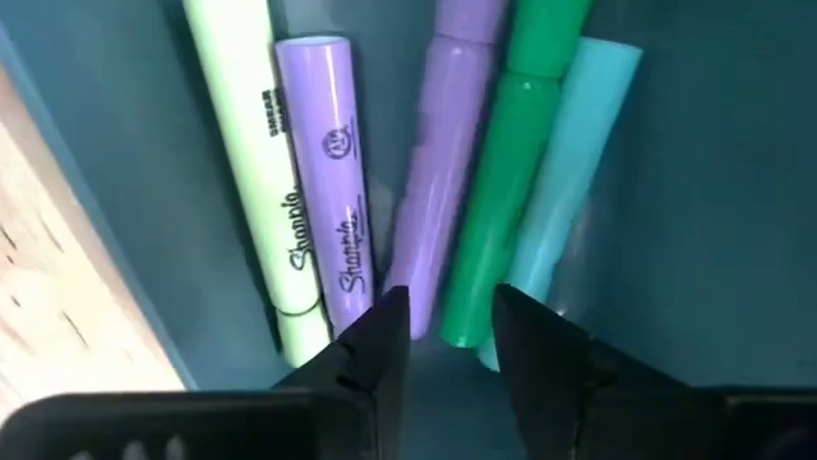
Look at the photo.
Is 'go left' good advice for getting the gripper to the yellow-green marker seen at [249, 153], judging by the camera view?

Yes

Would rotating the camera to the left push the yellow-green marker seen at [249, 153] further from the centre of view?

No

